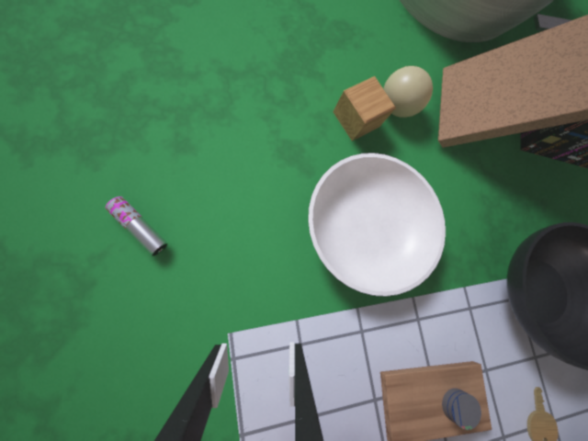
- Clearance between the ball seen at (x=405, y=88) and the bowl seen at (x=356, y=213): 5.1 centimeters
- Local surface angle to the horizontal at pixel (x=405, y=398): 0 deg
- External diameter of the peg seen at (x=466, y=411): 2.4 centimeters
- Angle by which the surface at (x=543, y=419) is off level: 0 deg
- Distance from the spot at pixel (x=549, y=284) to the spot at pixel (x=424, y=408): 16.9 centimeters
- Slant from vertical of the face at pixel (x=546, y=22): 90 deg
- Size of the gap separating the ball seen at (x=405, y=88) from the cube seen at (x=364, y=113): 0.7 centimeters
